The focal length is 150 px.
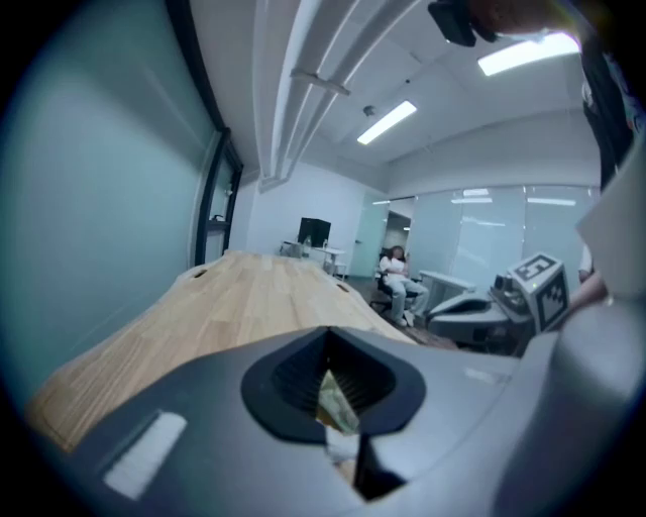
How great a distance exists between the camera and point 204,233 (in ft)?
3.655

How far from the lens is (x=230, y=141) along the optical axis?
1184 mm

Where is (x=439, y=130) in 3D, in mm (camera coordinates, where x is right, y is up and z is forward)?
(2285, 2462, 2088)

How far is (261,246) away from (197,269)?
8.925ft

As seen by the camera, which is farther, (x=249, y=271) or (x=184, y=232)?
(x=184, y=232)

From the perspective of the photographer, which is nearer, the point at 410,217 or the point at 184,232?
the point at 184,232

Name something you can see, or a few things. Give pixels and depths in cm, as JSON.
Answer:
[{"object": "seated person", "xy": [396, 284], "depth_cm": 207.2}]

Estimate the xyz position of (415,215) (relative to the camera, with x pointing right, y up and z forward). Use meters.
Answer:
(2.143, 0.913, 3.241)

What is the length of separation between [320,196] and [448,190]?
9.247 ft

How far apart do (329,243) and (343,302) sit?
315.8cm

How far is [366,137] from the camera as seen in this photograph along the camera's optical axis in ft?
7.616

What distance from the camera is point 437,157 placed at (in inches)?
103.73

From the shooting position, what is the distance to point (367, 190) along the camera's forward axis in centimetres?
388.5

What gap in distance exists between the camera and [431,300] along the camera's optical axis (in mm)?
2540

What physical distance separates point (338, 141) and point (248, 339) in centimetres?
426.0

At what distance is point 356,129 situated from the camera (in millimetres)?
2753

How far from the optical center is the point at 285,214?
3.246 meters

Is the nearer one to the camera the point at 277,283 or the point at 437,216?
the point at 277,283
